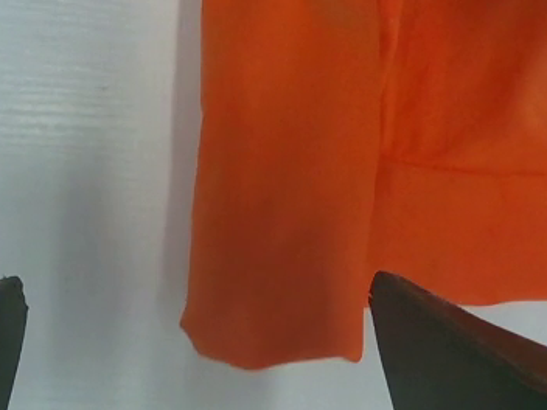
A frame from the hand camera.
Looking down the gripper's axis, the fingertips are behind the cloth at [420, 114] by 10.9 cm.
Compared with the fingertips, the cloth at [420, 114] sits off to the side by 9.1 cm to the right.
